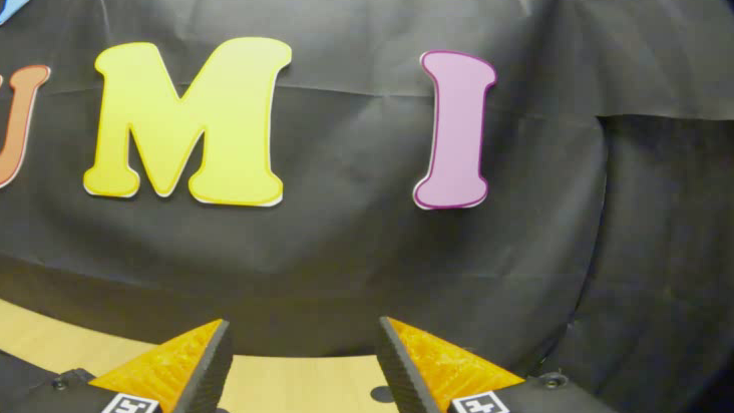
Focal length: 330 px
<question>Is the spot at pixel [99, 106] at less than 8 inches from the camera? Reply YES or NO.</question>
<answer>NO.</answer>
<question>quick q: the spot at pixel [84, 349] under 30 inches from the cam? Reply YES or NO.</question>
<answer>YES.</answer>
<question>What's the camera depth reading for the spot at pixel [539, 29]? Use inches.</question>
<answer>Approximately 22.2 inches.</answer>
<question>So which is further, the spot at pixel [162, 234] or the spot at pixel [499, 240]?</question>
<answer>The spot at pixel [499, 240].</answer>
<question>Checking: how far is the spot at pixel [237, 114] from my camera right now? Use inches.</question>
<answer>Approximately 17.6 inches.</answer>
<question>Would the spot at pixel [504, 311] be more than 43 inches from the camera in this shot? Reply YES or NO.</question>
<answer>NO.</answer>
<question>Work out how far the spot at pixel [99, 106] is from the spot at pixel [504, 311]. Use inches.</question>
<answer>Approximately 36.9 inches.</answer>
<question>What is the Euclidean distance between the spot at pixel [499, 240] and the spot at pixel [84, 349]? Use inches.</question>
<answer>Approximately 35.2 inches.</answer>
